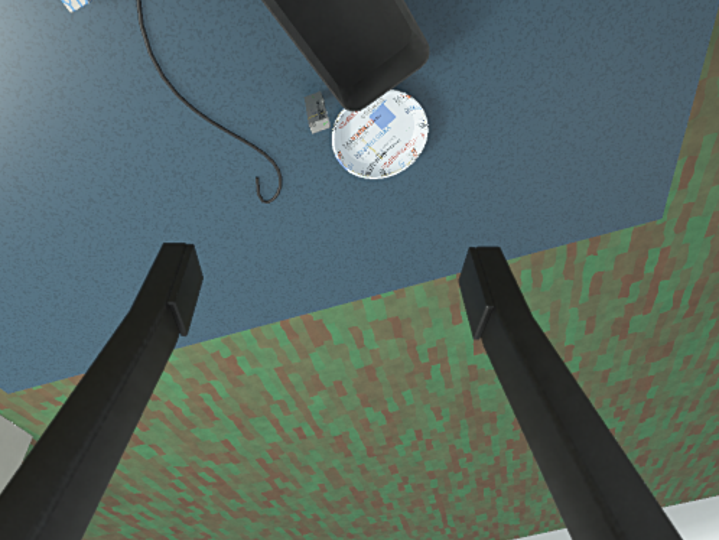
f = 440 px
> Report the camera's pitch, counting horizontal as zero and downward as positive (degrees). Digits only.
45
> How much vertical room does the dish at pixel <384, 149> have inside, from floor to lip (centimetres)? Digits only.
1.6
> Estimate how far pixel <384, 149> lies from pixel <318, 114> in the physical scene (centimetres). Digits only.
12.5
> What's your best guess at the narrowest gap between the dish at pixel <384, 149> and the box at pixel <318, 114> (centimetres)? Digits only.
1.9
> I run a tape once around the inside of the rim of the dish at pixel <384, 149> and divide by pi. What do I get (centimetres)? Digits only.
11.0
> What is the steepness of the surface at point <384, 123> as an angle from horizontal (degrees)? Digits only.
0
